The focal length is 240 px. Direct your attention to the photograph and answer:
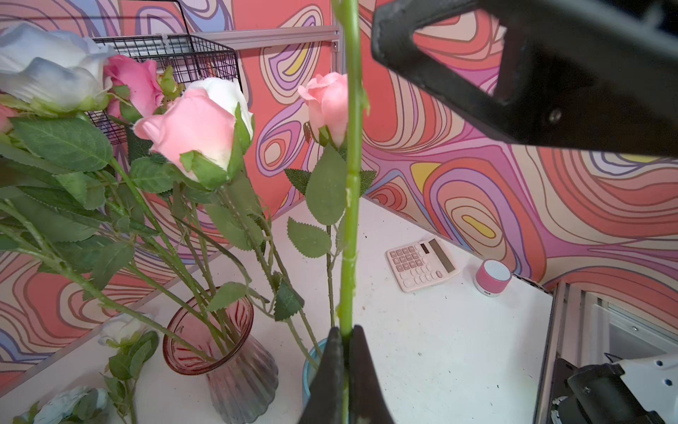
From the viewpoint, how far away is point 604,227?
488 millimetres

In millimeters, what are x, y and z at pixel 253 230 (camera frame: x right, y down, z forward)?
(-68, 16, 184)

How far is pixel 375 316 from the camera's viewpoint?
0.515 meters

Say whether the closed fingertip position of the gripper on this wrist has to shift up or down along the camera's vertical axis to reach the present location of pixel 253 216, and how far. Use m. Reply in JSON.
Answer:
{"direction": "up", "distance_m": 0.044}

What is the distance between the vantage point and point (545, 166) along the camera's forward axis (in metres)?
0.504

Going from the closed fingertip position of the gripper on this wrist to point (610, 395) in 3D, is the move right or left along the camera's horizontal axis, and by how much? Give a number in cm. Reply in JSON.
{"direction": "right", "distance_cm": 34.3}

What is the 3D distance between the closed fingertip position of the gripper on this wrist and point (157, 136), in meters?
0.149

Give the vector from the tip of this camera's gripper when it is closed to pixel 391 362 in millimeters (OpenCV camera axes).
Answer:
(96, 222, 351)

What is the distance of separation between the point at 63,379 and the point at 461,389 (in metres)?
0.717

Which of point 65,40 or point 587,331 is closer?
point 65,40

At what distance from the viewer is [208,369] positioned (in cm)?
25.1

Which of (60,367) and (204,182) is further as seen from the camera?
(60,367)

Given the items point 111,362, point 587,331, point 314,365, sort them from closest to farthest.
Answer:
1. point 314,365
2. point 111,362
3. point 587,331

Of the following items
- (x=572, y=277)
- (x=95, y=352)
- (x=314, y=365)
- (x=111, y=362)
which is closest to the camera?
(x=314, y=365)

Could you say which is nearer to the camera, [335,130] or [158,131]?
[158,131]

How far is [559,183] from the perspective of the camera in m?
0.502

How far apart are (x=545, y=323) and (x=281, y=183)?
2.455ft

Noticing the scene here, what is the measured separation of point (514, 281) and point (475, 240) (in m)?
0.142

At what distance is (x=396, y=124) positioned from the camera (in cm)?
69.7

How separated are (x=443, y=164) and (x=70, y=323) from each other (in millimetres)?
912

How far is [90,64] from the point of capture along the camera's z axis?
18.2 cm

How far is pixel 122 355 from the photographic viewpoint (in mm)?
435

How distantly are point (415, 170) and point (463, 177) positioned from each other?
13.8 centimetres

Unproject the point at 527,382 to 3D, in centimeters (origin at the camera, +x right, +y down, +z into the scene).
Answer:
(33.6, 29.3, 42.5)

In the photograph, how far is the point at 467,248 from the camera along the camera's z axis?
72.9 centimetres

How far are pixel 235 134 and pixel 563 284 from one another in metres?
0.777

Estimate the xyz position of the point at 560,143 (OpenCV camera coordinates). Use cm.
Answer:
(9.4, -2.6, 10.1)
